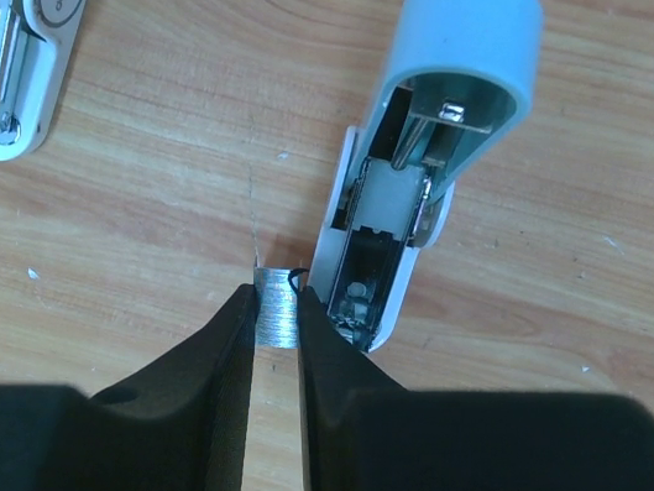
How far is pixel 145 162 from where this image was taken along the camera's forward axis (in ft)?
0.491

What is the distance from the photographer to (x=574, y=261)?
15.4 cm

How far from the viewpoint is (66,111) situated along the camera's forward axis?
146 mm

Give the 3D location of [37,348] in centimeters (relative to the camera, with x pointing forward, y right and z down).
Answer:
(17.1, -9.6, 3.4)

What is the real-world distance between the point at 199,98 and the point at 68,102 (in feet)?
0.125

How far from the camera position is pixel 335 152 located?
5.78 inches

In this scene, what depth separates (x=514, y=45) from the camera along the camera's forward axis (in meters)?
0.073

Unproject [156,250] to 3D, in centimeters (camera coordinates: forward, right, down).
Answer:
(15.8, -5.2, 0.1)

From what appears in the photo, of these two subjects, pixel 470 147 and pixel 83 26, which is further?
pixel 83 26

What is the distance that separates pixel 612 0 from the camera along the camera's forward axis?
13.2 centimetres

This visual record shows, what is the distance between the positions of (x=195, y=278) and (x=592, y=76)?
123mm

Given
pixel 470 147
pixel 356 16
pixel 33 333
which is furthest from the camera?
pixel 33 333

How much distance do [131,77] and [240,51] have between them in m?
0.031

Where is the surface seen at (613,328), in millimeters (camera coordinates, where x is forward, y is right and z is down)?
(160, 84, 24)

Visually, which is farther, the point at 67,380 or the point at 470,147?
the point at 67,380

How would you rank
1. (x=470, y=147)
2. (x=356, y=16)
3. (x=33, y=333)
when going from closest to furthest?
(x=470, y=147) → (x=356, y=16) → (x=33, y=333)

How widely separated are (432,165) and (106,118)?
92 mm

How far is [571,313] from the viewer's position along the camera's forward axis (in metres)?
0.159

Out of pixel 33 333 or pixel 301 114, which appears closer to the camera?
pixel 301 114

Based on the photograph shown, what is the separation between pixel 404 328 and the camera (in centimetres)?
16.3

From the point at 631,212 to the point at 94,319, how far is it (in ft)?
0.531

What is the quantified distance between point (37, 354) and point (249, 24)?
12.6cm

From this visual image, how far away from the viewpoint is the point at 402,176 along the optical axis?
126 millimetres
